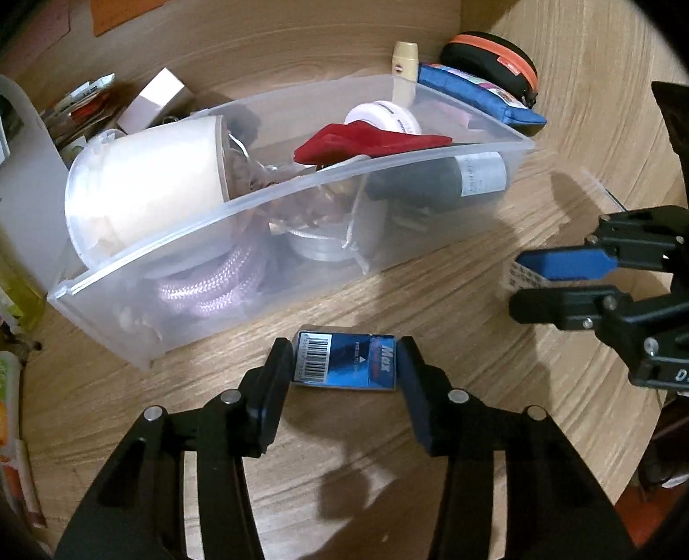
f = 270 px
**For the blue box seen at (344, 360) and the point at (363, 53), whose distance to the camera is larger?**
The point at (363, 53), it's more distant.

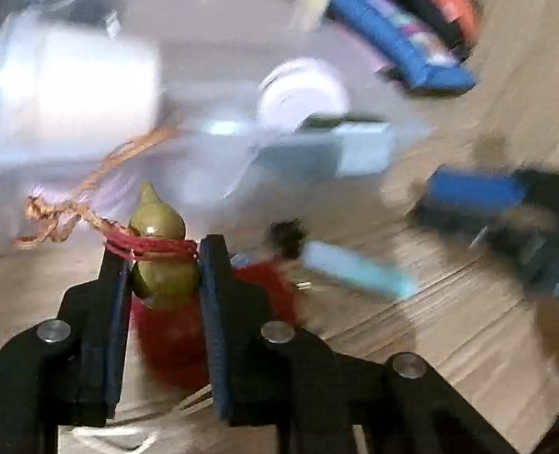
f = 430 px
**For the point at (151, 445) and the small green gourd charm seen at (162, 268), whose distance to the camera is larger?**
The point at (151, 445), it's more distant.

